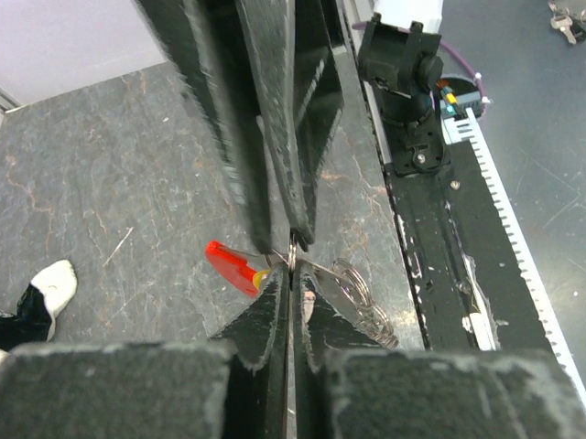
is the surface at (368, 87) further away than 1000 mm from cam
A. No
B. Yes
A
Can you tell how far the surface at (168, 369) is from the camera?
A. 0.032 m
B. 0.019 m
A
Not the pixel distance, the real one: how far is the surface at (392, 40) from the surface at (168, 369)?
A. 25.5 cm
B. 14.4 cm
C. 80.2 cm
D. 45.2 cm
D
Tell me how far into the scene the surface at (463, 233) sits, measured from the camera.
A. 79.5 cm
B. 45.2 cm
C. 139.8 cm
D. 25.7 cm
B
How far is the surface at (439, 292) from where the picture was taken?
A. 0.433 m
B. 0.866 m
A
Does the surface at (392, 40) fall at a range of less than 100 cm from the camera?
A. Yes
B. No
A
